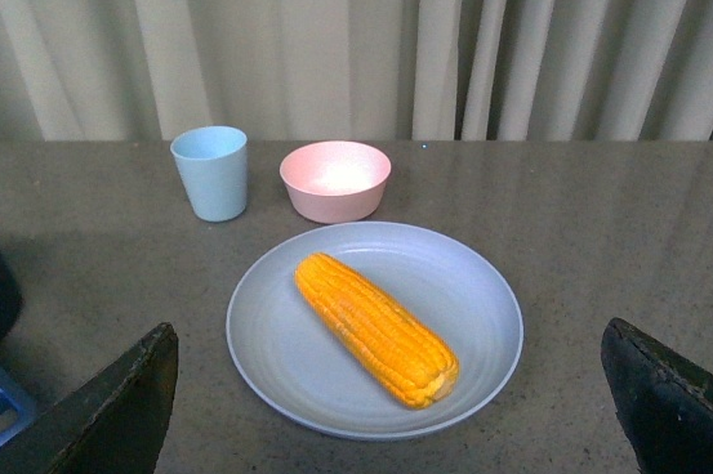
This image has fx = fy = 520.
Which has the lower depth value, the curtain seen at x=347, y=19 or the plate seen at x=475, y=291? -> The plate
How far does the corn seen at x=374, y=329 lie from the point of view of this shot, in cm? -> 35.3cm
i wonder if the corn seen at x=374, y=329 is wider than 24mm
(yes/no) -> Yes
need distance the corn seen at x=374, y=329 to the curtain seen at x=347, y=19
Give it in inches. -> 15.6in
